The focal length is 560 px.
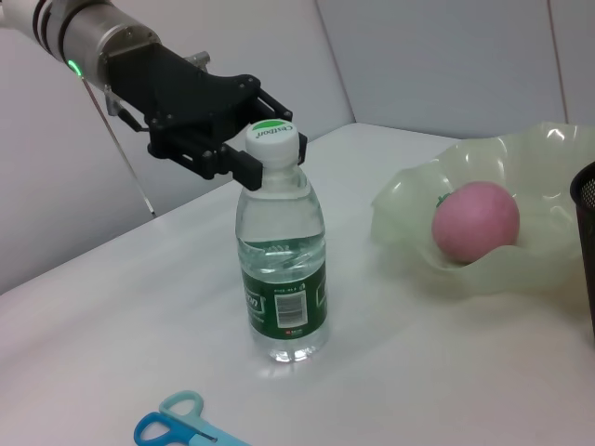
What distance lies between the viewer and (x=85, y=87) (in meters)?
0.756

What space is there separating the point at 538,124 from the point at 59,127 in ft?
1.936

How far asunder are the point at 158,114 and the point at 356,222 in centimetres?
28.4

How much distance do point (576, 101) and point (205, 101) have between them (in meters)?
0.359

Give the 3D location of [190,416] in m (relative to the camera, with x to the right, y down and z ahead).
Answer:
(-0.079, 0.135, 0.396)

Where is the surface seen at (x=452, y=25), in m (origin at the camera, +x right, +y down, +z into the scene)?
(0.163, -0.219, 0.624)

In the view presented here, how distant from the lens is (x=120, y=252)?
2.428 feet

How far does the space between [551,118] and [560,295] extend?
0.249 m

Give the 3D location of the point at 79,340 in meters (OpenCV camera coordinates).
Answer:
(-0.222, 0.115, 0.562)

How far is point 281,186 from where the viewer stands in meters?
0.353

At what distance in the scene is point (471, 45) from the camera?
61.3 centimetres

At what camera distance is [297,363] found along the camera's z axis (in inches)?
16.34

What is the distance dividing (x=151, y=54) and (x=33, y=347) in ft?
1.164

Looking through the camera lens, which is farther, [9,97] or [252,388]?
[9,97]

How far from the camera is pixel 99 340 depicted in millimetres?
548

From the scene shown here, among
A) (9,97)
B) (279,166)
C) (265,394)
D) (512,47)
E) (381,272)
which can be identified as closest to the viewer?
(279,166)

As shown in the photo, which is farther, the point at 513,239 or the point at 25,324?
the point at 25,324

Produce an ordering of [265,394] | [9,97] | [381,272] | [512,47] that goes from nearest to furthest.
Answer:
[265,394] → [381,272] → [512,47] → [9,97]

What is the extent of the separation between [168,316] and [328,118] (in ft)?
1.563

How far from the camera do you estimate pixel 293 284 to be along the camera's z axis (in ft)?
1.226

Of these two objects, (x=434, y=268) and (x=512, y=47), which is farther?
(x=512, y=47)

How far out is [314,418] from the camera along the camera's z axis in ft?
1.185

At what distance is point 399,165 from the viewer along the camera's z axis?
687 millimetres
